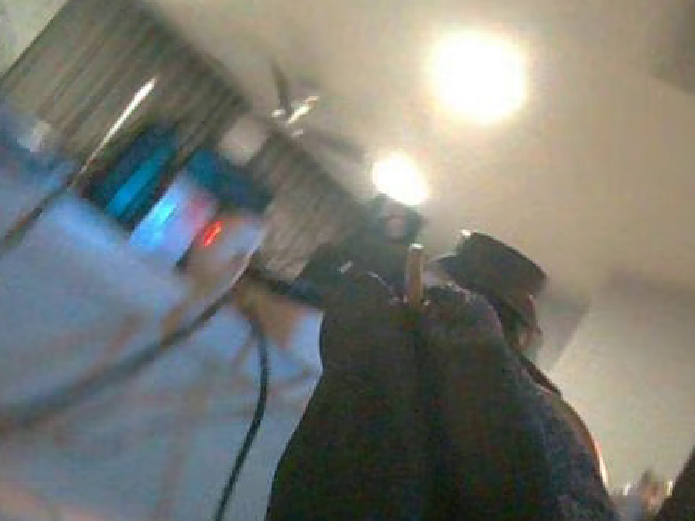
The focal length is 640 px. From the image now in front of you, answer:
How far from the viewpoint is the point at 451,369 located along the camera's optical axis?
0.237 feet

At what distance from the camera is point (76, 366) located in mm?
437

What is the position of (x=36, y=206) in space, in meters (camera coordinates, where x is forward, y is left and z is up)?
(0.403, 0.193, 0.034)

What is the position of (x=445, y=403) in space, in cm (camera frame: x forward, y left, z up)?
(6.8, -1.0, -1.5)

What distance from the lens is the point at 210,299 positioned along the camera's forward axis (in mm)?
486

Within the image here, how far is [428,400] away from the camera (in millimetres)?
70

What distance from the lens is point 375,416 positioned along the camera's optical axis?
0.215 ft

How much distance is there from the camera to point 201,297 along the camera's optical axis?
0.482 meters

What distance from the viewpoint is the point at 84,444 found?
0.459 m

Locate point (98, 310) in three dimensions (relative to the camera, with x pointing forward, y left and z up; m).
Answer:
(0.432, 0.167, -0.034)

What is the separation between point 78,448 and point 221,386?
0.355ft

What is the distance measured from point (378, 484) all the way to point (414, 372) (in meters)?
0.017

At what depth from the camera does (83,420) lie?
45.2 cm

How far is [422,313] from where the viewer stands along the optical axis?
0.087 m

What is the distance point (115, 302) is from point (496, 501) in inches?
16.31
